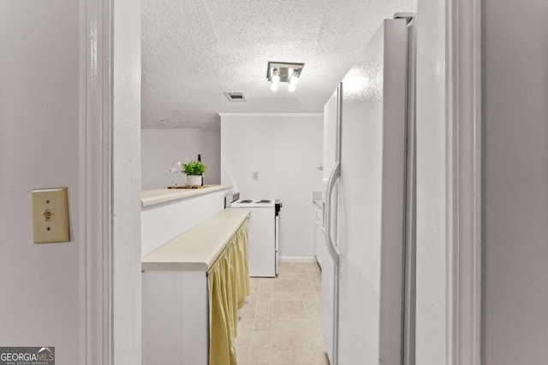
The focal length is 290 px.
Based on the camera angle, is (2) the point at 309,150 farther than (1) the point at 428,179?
Yes

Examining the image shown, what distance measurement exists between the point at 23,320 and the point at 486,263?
89 cm

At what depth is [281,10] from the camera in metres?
1.77

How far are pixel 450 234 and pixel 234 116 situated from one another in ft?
14.1

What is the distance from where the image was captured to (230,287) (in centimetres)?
193

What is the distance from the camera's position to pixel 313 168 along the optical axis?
15.1ft

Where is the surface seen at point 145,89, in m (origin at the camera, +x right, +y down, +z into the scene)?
(-1.45, -1.06, 3.32)

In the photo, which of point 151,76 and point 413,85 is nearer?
point 413,85

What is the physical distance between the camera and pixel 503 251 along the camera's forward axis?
1.78 ft

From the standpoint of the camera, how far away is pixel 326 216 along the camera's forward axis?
53.2 inches

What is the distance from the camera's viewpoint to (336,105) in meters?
1.44

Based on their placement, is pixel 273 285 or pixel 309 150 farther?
pixel 309 150

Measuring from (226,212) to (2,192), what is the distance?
302cm

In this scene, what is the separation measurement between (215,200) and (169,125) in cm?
250

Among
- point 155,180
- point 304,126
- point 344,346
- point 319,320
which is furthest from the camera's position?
point 155,180

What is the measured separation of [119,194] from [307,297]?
2.80m

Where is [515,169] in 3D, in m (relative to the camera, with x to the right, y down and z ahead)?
(0.45, -0.02, 0.54)

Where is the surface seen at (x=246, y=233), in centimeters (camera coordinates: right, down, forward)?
(-31, 57, 323)

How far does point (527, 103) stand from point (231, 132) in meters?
4.26

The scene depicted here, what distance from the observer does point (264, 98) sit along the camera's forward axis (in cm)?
378

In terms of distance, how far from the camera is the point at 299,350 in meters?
2.08

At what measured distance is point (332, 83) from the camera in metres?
3.15

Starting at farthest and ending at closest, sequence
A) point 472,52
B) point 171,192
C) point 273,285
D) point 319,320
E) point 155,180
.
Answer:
1. point 155,180
2. point 273,285
3. point 319,320
4. point 171,192
5. point 472,52
